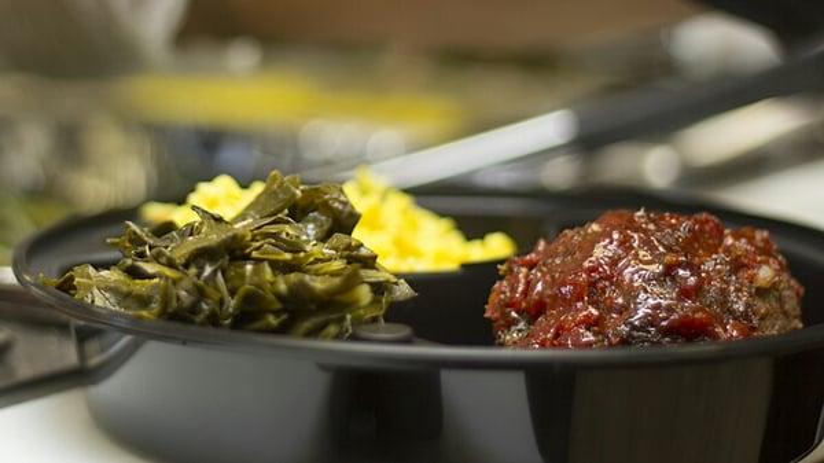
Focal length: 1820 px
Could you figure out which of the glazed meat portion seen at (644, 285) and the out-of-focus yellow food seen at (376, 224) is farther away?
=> the out-of-focus yellow food
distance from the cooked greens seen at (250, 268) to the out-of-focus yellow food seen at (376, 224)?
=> ~14.7 cm
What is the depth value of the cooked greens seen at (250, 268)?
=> ~47.8 cm
